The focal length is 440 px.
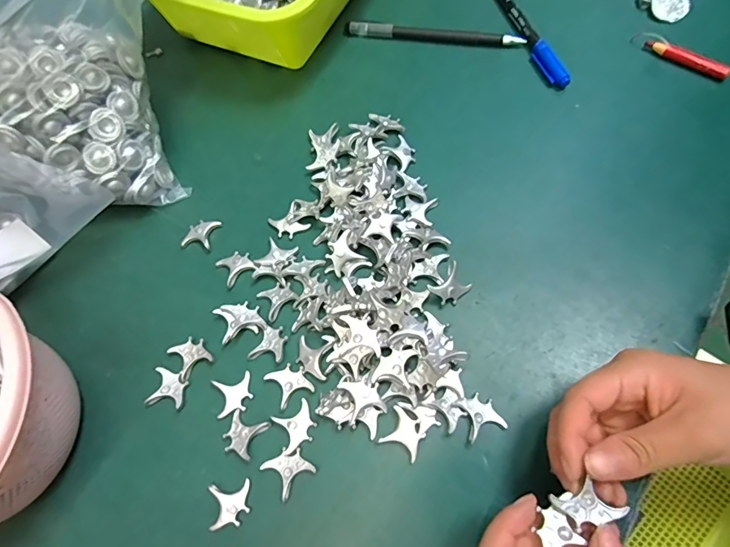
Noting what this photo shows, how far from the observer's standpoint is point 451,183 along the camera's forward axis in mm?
325

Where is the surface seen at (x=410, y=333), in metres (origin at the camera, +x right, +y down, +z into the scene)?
(0.028, 0.037, 0.271)

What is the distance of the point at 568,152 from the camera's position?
0.328 metres

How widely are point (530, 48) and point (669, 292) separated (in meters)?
0.221

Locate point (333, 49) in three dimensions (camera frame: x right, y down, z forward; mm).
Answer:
(-28, -198, 394)

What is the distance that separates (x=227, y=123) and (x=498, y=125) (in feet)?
0.731

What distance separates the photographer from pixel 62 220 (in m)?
0.343

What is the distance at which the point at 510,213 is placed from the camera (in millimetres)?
314

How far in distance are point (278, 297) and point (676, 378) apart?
0.746ft

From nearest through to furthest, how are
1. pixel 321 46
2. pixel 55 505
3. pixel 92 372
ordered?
pixel 55 505, pixel 92 372, pixel 321 46

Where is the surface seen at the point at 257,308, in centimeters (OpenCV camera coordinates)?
(-7.4, 2.4, 30.1)

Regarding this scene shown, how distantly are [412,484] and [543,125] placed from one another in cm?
27.3

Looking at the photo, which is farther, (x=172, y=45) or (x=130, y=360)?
(x=172, y=45)

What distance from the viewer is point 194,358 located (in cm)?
29.1

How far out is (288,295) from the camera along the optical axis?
0.299 m

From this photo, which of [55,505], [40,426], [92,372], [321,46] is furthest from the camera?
[321,46]

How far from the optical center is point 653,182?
1.038 ft

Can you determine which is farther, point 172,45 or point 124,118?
point 172,45

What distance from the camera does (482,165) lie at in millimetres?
330

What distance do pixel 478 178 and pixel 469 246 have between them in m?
0.056

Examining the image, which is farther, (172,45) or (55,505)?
(172,45)

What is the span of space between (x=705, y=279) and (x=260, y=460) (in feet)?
0.978

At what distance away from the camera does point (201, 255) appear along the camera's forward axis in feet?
1.066
